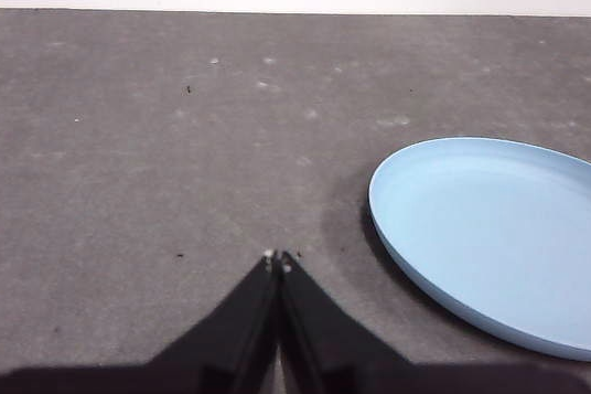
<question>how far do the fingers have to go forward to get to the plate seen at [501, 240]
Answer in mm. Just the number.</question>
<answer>182</answer>
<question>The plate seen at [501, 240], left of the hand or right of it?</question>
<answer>right</answer>
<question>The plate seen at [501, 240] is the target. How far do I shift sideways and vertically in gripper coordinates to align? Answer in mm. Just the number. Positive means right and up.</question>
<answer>(143, -86)</answer>
